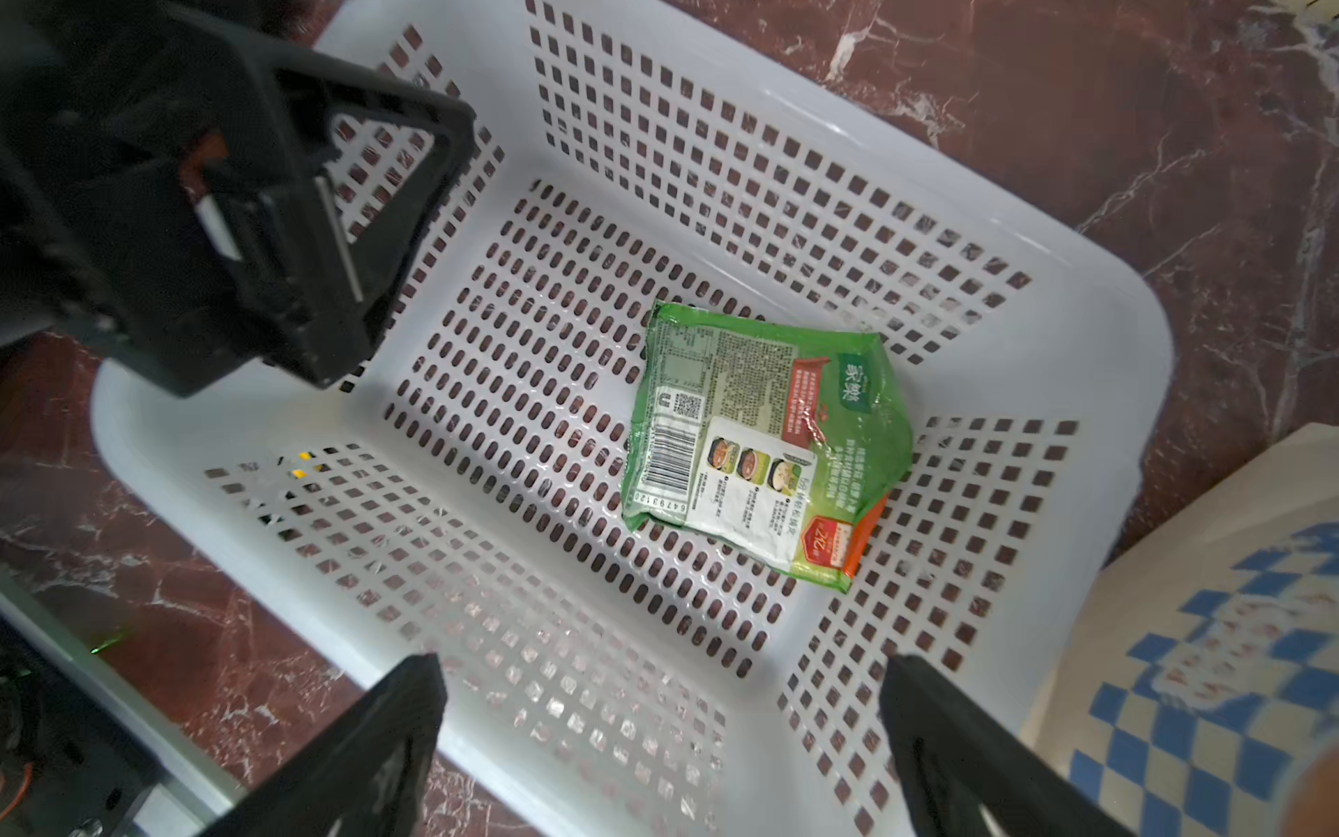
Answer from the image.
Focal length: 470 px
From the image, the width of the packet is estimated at 14.7 centimeters.
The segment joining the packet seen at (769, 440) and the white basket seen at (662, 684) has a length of 13.1 centimeters.
